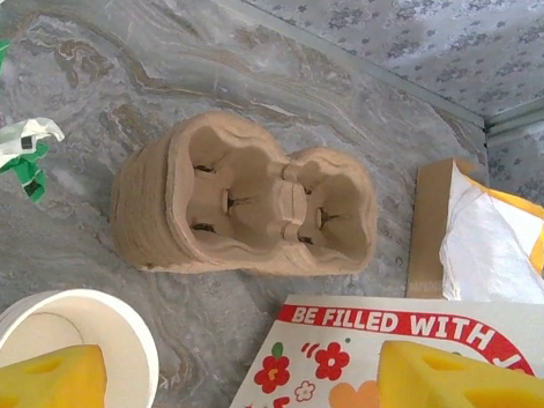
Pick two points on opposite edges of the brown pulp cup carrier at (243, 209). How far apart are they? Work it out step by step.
Real size ≈ 10.6 cm
Edges: (242, 269), (246, 121)
Size in the image = √((246 - 242)² + (269 - 121)²) = 148 px
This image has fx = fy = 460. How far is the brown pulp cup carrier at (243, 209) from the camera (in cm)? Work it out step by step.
Depth = focal length · real size / size in the image = 460 · 10.6 / 148 = 32.9 cm
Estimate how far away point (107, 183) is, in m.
0.423
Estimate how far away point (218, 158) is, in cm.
34.4
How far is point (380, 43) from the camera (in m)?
0.652
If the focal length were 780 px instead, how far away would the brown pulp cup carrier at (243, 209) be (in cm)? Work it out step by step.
Depth = focal length · real size / size in the image = 780 · 10.6 / 148 = 55.9 cm
